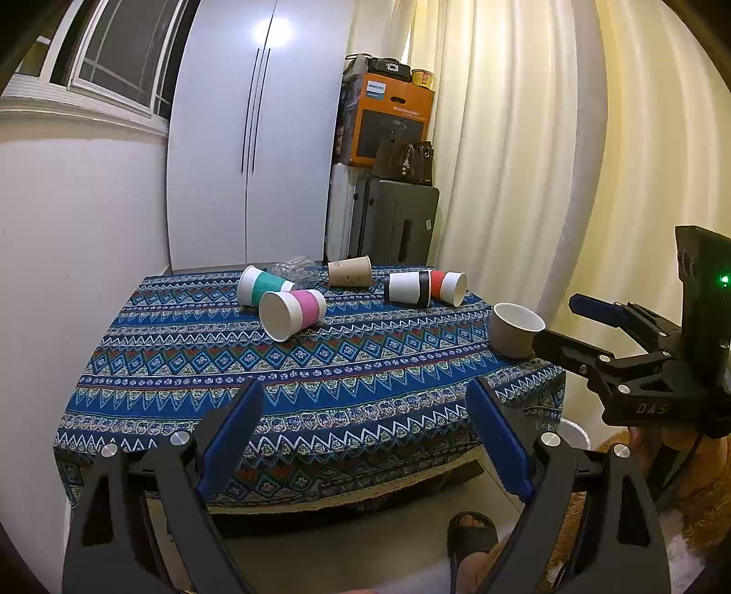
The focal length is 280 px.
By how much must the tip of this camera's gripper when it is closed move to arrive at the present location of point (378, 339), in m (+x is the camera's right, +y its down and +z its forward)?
(0.017, 0.019, 0.321)

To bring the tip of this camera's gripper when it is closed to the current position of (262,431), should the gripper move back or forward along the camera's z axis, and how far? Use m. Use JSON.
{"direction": "forward", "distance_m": 0.132}

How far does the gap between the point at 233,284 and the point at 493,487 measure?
0.83 m

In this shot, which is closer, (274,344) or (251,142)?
(274,344)

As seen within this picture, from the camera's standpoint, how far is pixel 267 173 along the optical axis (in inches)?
56.66

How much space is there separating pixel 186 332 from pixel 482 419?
443 millimetres

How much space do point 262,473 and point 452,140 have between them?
1503 mm

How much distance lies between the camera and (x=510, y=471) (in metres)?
0.07

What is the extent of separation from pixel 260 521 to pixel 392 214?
1.30m

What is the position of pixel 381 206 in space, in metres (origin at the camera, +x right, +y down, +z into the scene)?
(0.067, -0.469, 1.272)

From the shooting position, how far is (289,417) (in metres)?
0.29

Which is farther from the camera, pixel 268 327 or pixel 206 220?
pixel 206 220

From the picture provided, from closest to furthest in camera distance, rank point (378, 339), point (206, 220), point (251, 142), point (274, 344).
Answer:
point (274, 344)
point (378, 339)
point (251, 142)
point (206, 220)

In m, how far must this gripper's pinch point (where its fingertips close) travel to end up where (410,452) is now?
0.23

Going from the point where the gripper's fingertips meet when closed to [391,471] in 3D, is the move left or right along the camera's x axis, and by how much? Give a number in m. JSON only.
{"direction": "right", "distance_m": 0.031}

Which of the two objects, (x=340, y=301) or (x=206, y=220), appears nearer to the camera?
(x=340, y=301)

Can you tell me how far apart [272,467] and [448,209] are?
1373 mm

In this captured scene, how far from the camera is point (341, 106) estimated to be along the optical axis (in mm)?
1384

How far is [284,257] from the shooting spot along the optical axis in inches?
68.08

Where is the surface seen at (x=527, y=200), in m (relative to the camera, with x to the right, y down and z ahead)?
(0.622, -0.411, 0.919)

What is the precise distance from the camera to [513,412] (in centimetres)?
8.6

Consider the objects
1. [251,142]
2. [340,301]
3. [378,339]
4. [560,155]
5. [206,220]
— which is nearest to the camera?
[378,339]

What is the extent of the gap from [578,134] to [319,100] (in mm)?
1378

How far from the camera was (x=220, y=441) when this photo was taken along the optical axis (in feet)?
0.24

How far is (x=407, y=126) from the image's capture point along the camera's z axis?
4.305 feet

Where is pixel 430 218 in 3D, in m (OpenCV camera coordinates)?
(0.327, -0.455, 1.391)

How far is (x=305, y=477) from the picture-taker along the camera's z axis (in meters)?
0.26
